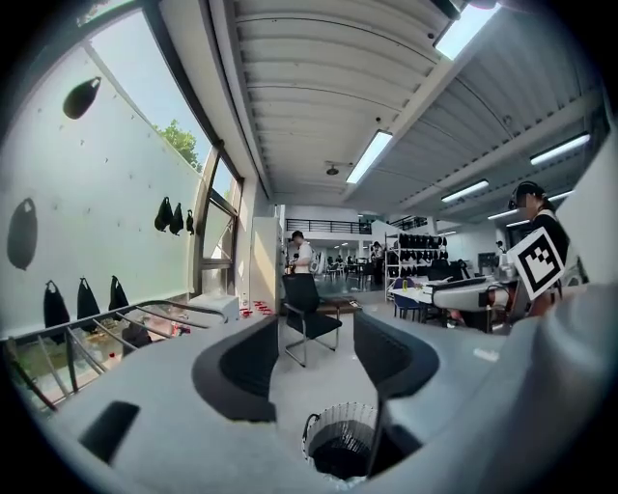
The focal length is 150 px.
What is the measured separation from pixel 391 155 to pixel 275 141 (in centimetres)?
185.3

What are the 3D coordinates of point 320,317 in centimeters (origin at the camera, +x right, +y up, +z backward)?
(8.0, -89.3, -163.6)

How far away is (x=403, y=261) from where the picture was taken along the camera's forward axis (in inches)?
128.26

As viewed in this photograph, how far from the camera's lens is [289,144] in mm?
1943

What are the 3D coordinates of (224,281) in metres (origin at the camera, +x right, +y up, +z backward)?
(-1.400, -0.593, -2.052)

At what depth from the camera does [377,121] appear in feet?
4.66

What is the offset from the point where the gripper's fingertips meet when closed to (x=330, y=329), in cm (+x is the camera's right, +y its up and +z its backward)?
(17.5, -85.6, -129.5)

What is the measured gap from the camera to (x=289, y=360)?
4.437 feet

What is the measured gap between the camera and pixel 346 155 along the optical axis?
215.3cm

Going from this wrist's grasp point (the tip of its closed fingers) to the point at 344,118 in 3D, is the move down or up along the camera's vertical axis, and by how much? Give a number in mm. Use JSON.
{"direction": "up", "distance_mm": 1605}

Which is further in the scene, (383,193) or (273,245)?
(383,193)

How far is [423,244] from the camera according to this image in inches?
133.02

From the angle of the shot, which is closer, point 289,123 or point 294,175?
point 289,123

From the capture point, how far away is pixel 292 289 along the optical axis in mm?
1678

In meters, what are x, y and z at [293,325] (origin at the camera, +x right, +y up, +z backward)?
(-0.223, -0.902, -1.468)

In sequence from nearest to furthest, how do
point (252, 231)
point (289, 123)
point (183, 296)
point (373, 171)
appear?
point (183, 296), point (289, 123), point (252, 231), point (373, 171)

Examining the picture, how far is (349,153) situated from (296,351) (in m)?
2.94

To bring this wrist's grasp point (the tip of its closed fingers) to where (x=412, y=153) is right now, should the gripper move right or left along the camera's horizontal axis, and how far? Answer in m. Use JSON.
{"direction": "right", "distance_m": 1.597}

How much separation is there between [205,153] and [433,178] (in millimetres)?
3895

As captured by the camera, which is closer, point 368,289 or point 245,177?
point 245,177

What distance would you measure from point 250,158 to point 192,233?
1365 mm

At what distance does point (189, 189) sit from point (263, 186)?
1.87 metres

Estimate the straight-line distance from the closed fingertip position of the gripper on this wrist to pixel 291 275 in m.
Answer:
1.72

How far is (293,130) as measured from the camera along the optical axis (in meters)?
1.68

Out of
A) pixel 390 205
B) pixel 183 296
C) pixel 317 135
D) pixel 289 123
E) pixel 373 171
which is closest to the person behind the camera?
pixel 183 296

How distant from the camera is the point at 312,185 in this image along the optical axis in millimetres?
3219

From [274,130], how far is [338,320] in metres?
2.58
